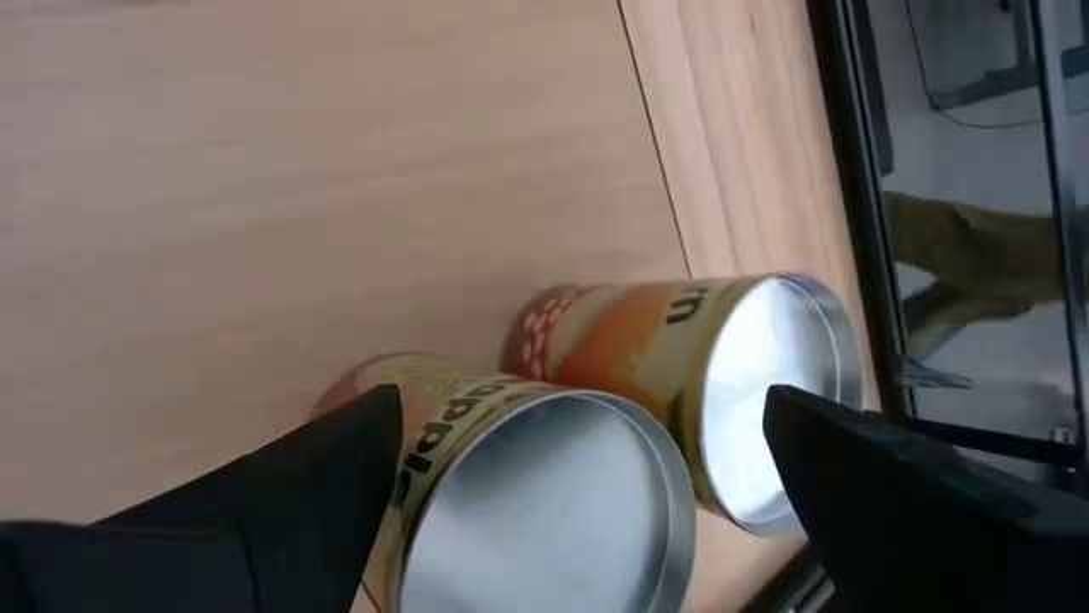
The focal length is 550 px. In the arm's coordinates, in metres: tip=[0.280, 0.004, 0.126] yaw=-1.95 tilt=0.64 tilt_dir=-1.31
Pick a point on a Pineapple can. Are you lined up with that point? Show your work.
Pineapple can: at (545, 494)
Where the gripper would land if lowered straight down: (580, 401)
Offset right in the picture ~ -0.007 m
Offset up in the picture ~ -0.019 m
Picture right, in the arm's axes = (cos(yaw), sin(yaw)) = (cos(-1.95), sin(-1.95)) = (-0.370, -0.929)
Picture up, in the arm's axes = (-sin(yaw), cos(yaw)) = (0.929, -0.370)
Move = offset right * picture right + offset up * picture up = -0.007 * (-0.370, -0.929) + (-0.019) * (0.929, -0.370) = (-0.015, 0.014) m
Goal = tip + move = (0.280, 0.004) + (-0.015, 0.014) = (0.265, 0.018) m
Distance to move = sqrt((-0.015)**2 + 0.014**2) = 0.021 m
Lined up (within 0.02 m)? 0.021 >= 0.02, so no
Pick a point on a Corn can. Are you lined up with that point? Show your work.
Corn can: at (715, 409)
Where the gripper would land if lowered straight down: (580, 401)
Offset right in the picture ~ 0.037 m
Offset up in the picture ~ -0.005 m
Picture right, in the arm's axes = (cos(yaw), sin(yaw)) = (cos(-1.95), sin(-1.95)) = (-0.370, -0.929)
Picture up, in the arm's axes = (-sin(yaw), cos(yaw)) = (0.929, -0.370)
Move = offset right * picture right + offset up * picture up = 0.037 * (-0.370, -0.929) + (-0.005) * (0.929, -0.370) = (-0.018, -0.033) m
Goal = tip + move = (0.280, 0.004) + (-0.018, -0.033) = (0.262, -0.029) m
Distance to move = sqrt((-0.018)**2 + (-0.033)**2) = 0.038 m
Lined up (within 0.02 m)? 0.038 >= 0.02, so no
